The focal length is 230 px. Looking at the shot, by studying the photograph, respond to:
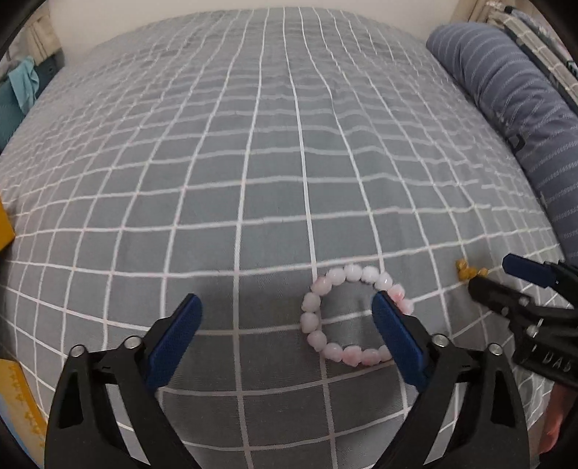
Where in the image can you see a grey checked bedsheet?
(273,150)

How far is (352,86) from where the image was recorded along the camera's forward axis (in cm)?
29.3

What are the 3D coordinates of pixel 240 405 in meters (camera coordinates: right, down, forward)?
(-0.027, 0.096, 0.097)

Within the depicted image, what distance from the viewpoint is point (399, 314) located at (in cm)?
8.7

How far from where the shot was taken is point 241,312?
12.6cm

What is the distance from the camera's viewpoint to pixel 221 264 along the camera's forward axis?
0.139 meters

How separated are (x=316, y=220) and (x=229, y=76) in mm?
280

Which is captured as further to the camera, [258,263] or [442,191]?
[442,191]

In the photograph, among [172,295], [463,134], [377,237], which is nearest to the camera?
[172,295]

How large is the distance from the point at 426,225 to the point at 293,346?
0.147 metres

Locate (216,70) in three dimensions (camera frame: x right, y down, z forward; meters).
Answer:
(-0.121, -0.274, 0.287)

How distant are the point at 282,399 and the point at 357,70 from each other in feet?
1.605

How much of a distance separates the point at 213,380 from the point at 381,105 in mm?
370

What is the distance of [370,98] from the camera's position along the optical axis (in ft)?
0.915

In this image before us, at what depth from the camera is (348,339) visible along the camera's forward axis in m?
0.121

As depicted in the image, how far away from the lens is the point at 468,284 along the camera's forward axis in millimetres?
144

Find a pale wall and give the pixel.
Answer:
[251, 2]

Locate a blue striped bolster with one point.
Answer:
(522, 106)

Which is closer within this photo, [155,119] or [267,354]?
[267,354]

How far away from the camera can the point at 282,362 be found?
0.113m
